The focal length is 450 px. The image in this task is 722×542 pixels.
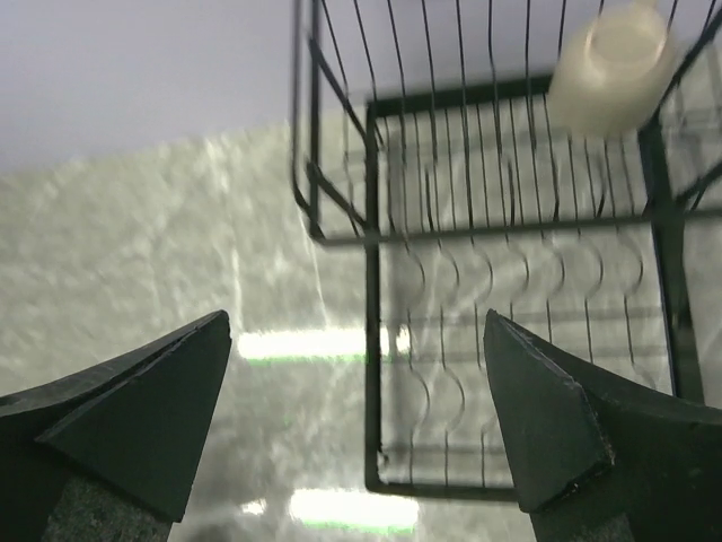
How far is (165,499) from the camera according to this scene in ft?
0.344

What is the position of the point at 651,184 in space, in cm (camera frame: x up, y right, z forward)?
(8.1, 27.3, 42.4)

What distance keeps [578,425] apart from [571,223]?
6.93 inches

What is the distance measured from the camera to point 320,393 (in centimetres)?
50.8

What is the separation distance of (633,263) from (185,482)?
17.98 inches

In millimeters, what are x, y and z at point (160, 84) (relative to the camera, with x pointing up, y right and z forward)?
(216, -245, 516)

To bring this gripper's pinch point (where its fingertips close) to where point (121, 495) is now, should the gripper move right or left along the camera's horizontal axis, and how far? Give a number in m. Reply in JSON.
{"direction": "left", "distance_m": 0.044}

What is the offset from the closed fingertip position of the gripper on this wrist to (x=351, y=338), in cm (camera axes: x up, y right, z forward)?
(-6.2, -1.5, 36.2)

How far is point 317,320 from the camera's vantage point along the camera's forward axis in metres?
0.526

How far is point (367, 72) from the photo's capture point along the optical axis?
505 millimetres

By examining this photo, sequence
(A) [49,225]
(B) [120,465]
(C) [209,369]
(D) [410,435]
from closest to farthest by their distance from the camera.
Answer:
(B) [120,465]
(C) [209,369]
(D) [410,435]
(A) [49,225]

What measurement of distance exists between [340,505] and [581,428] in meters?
0.466

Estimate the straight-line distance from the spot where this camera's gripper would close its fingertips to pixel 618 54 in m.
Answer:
0.221

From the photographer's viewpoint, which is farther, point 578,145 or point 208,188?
point 208,188

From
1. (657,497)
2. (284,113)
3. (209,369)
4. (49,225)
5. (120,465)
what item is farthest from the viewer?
(49,225)

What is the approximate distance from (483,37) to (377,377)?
366mm

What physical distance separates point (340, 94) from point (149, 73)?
26.7 cm

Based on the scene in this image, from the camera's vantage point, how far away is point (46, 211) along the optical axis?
675 millimetres

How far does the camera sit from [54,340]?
62.4 centimetres

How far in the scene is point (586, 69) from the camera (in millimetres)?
251

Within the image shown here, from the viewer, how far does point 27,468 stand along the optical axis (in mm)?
64

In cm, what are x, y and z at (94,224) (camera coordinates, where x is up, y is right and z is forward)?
(6.5, -40.4, 64.5)

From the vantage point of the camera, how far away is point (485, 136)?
51.1 cm

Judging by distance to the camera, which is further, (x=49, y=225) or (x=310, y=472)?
(x=49, y=225)

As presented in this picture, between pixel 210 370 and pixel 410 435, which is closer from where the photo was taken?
pixel 210 370

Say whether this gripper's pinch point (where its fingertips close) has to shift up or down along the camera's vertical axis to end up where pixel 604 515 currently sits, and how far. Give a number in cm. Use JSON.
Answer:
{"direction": "down", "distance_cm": 2.3}

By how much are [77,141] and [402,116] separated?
1.570 feet
